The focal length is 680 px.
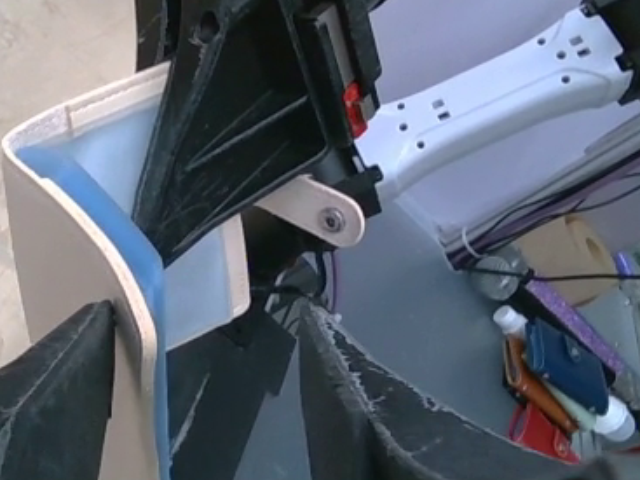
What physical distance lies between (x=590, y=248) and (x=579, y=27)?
1.644 feet

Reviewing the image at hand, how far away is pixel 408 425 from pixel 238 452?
428mm

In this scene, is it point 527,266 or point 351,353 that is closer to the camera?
point 351,353

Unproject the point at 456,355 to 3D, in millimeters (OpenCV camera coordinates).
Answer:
(145, 124, 767)

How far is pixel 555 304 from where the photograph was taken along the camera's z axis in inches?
35.56

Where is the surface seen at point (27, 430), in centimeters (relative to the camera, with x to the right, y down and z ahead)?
(-3.6, 2.4, 8.1)

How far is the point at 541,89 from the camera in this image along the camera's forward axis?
0.49m

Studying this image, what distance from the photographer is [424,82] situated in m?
0.79

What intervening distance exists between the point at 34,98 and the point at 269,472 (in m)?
0.34

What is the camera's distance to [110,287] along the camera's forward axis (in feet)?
0.48

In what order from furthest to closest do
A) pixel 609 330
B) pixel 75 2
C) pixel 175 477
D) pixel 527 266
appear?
pixel 609 330 > pixel 527 266 > pixel 75 2 > pixel 175 477

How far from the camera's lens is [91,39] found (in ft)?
1.96

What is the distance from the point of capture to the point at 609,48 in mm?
483

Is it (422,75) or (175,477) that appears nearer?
(175,477)

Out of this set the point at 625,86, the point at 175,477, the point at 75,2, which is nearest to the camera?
the point at 175,477

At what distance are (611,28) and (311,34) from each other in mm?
362

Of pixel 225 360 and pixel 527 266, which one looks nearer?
pixel 225 360

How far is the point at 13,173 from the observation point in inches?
6.42

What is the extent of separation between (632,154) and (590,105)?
0.940ft

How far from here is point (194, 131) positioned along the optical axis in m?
0.21

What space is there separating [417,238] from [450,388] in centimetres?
18.9

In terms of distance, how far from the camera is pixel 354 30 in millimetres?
216

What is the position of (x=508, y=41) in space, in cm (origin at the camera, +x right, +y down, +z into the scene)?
(20.1, -21.4, 74.6)
